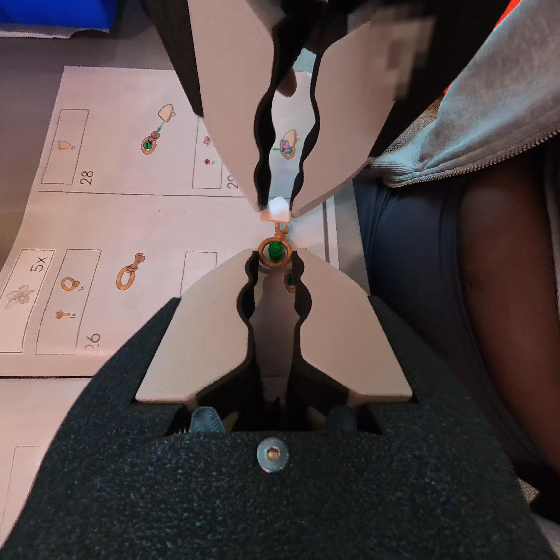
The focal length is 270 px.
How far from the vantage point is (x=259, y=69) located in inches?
3.16

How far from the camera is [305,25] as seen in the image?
94 mm

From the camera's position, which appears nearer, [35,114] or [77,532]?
[77,532]

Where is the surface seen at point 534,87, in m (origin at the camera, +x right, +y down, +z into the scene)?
(0.132, -0.101, 0.138)

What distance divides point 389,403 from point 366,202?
10.05 inches

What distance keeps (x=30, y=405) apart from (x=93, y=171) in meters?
0.127

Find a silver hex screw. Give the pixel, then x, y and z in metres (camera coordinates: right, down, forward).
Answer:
(272, 454), at (-0.002, 0.034, 0.054)

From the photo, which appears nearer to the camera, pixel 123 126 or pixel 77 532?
pixel 77 532

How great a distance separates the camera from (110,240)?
0.144 metres

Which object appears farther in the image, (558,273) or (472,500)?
(558,273)

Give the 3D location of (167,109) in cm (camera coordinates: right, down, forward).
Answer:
(-7.4, -11.2, 16.7)

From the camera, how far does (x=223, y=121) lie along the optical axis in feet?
0.320

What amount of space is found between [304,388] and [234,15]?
105mm

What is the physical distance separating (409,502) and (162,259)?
0.140 m

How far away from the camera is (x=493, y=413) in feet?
0.591

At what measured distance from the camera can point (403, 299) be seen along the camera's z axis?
20.6 cm

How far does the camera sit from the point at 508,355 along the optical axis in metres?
0.158

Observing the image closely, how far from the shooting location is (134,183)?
0.153 m
